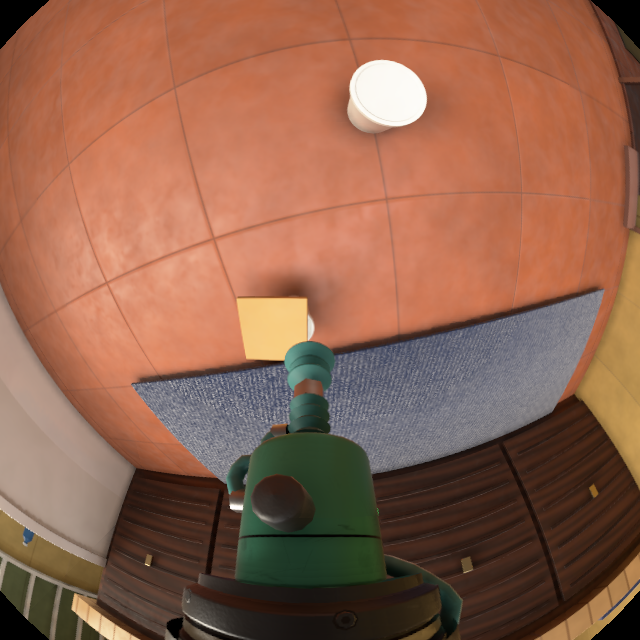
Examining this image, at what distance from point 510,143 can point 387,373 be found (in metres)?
0.548

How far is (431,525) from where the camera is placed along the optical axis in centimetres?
55.5

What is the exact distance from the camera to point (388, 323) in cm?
49.3

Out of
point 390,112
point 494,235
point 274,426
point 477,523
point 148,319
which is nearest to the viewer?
point 274,426

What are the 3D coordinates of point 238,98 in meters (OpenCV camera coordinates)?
(-0.128, -0.347, 0.273)

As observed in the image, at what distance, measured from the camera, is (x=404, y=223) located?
391 mm

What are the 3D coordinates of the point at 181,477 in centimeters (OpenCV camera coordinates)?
(-63.2, 71.9, 87.5)

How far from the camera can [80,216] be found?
335 mm

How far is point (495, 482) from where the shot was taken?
59.6cm

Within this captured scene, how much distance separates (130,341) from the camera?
50.1 centimetres

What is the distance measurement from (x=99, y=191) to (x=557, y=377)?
4.570ft

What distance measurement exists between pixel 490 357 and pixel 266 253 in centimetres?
56.1

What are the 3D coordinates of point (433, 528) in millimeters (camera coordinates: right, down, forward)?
(356, 655, 544)

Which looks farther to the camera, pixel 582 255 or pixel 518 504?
pixel 518 504

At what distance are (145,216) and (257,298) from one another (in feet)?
0.909

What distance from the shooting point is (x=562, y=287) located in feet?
1.484

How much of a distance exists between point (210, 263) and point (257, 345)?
0.171 m

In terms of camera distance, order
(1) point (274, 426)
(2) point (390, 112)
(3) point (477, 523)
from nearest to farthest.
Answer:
(1) point (274, 426) → (2) point (390, 112) → (3) point (477, 523)

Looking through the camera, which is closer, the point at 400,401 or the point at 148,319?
the point at 148,319

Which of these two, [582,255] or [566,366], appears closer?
[582,255]

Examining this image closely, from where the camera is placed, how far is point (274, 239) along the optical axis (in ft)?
1.319

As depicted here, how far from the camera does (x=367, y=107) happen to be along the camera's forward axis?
21.5cm

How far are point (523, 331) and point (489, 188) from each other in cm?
35.9
